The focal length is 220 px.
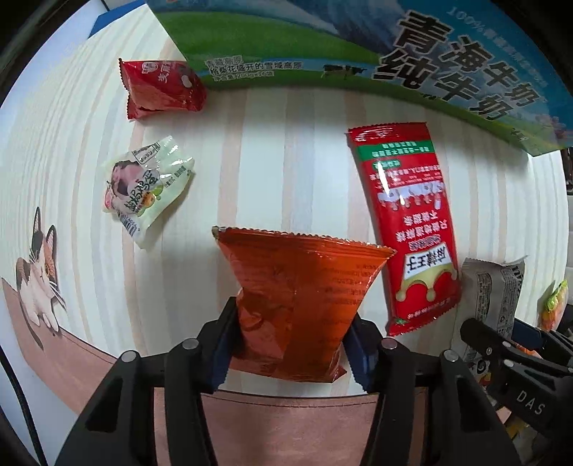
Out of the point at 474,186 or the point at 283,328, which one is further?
the point at 474,186

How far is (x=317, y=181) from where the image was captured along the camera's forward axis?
0.124 meters

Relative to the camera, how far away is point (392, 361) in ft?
0.199

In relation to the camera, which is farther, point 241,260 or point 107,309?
point 107,309

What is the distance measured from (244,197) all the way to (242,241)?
5.5cm

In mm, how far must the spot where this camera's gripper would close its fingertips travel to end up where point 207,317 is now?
57

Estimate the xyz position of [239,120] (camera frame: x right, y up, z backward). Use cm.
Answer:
(-3.2, 7.3, -12.4)

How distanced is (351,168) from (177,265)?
0.411ft

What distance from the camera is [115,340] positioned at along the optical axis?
0.135m

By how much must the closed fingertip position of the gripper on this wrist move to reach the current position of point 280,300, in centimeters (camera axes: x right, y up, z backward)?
(-0.3, 1.1, 5.0)

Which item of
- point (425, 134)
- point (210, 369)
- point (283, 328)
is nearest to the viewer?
point (210, 369)

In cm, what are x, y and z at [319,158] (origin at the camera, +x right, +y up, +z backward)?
(1.7, 4.5, -12.4)

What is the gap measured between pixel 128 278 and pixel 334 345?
0.151 metres

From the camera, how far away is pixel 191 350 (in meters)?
0.067

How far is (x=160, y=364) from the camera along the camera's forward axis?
2.37 inches

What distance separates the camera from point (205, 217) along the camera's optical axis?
12.8 cm

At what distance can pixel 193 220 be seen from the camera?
128 mm

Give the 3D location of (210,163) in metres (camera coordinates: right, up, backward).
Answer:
(-0.050, 0.044, -0.126)

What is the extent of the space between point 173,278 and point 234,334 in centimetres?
7.1

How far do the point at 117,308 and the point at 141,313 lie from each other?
1.16 inches

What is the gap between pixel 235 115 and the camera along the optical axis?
0.407 ft

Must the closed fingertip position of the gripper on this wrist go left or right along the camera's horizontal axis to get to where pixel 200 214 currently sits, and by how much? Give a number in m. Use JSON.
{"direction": "left", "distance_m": 0.055}

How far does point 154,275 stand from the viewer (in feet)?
0.433

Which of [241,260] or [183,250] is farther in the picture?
[183,250]

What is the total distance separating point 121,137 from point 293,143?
5.63 inches

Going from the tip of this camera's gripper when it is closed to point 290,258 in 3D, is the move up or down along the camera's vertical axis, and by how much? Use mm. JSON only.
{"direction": "up", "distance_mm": 27}

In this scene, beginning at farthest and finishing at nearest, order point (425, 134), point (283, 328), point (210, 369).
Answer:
point (425, 134) → point (283, 328) → point (210, 369)
